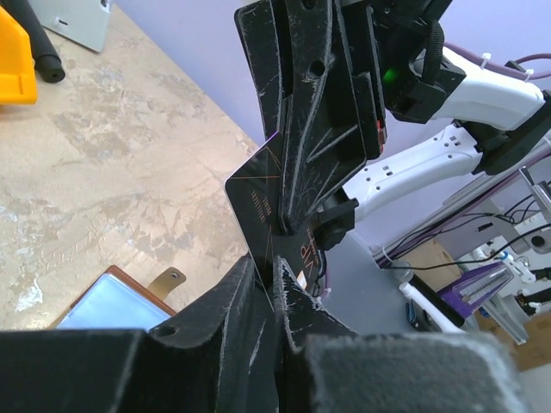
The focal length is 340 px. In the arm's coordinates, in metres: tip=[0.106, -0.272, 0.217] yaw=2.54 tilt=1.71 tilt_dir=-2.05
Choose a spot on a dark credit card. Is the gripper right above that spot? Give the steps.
Dark credit card: at (253, 187)
Spot straight below the gripper: (262, 264)
Error right in the picture: about -0.024 m
Error up in the picture: about 0.012 m
Picture right, in the arm's axes = (cos(yaw), sin(yaw)) = (cos(2.54), sin(2.54)) = (-0.824, 0.566)
Picture up, in the arm's axes = (-sin(yaw), cos(yaw)) = (-0.566, -0.824)
Move = error right * picture right + error up * picture up = -0.024 * (-0.824, 0.566) + 0.012 * (-0.566, -0.824) = (0.013, -0.023) m
New position = tip + move = (0.106, -0.272) + (0.013, -0.023) = (0.119, -0.295) m
Length of the move = sqrt(0.013^2 + (-0.023)^2) = 0.026 m
Lined up (within 0.02 m)? 0.026 >= 0.02, so no
